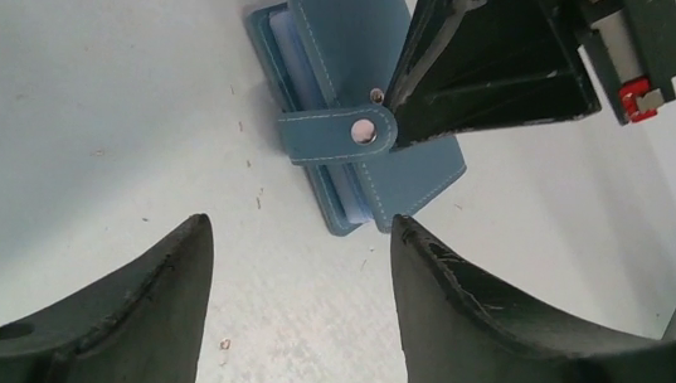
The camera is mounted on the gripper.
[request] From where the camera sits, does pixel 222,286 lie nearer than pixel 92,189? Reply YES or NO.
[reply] NO
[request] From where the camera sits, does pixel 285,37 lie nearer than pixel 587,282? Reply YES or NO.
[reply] YES
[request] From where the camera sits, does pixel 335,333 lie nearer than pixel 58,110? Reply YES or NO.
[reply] NO
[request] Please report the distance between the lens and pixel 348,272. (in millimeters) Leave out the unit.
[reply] 247
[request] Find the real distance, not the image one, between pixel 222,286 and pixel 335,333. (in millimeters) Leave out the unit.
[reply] 60
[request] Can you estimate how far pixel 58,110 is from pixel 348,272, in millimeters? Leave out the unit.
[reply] 137
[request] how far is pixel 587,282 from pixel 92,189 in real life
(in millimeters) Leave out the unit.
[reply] 312
